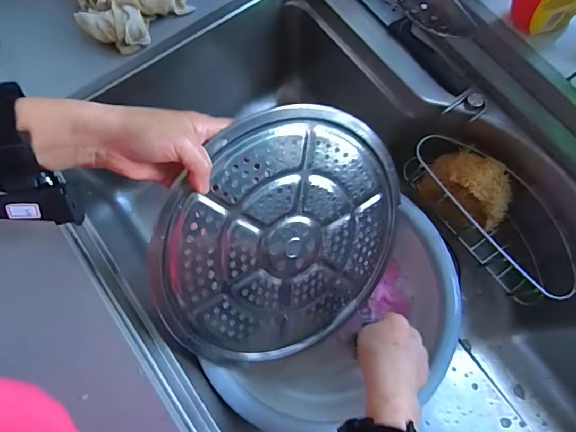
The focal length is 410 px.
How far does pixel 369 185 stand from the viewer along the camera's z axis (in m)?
0.469

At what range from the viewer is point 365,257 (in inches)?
19.97

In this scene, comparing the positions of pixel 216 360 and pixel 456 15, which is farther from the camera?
pixel 216 360

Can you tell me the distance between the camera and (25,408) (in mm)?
250

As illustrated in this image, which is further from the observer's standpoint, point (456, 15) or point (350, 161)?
point (350, 161)

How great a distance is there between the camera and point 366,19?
0.508 m

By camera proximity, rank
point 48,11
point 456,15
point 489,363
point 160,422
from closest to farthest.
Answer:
point 456,15, point 160,422, point 48,11, point 489,363

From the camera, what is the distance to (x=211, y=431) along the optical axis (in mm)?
391

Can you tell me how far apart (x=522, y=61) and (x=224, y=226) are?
1.175 feet

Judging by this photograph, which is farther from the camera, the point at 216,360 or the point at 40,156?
the point at 216,360

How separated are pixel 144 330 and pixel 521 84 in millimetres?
474

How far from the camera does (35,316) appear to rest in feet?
1.269

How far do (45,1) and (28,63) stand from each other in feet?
0.245

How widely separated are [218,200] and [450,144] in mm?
292

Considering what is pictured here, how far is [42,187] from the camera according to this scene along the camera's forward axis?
0.342 m

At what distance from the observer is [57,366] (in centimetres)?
37.2

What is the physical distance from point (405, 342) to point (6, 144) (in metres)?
0.371

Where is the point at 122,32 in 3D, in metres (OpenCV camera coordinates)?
(-0.180, -0.199, 0.450)

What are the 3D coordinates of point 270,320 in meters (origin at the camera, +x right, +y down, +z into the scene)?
(-0.020, 0.118, 0.469)

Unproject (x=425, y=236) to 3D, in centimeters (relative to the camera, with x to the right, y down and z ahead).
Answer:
(17.0, 2.5, 51.3)

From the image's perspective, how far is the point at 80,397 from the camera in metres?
0.360

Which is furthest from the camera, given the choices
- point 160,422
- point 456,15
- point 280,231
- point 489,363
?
point 489,363
